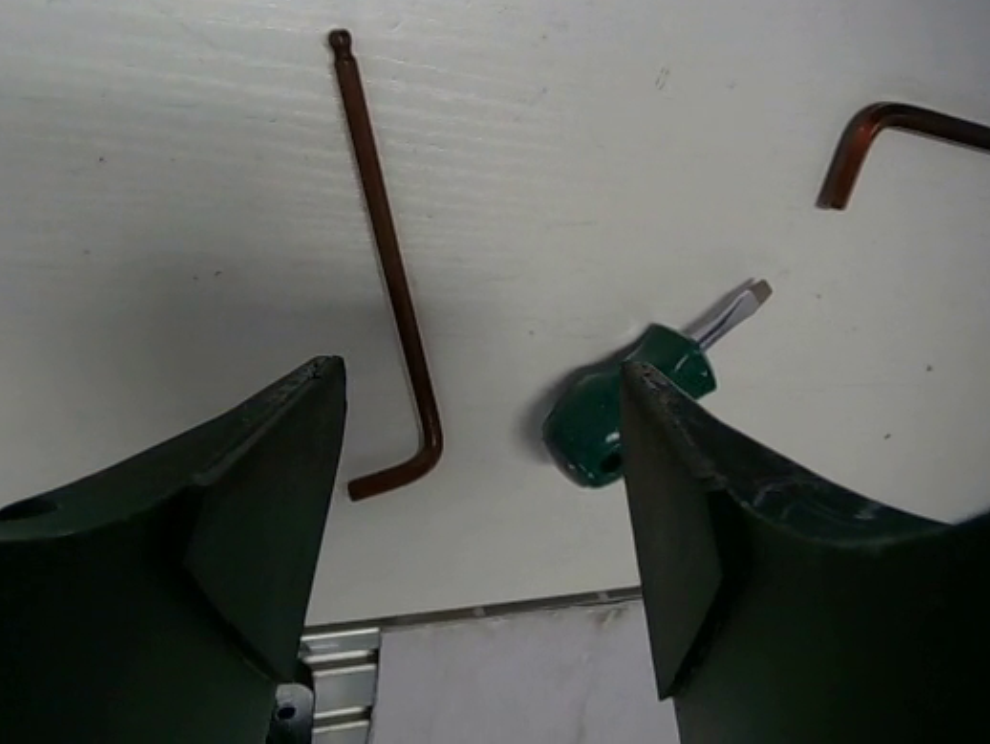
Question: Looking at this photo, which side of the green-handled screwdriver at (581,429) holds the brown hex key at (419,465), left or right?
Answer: left

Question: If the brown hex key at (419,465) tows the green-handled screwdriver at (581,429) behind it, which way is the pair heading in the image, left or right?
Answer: left

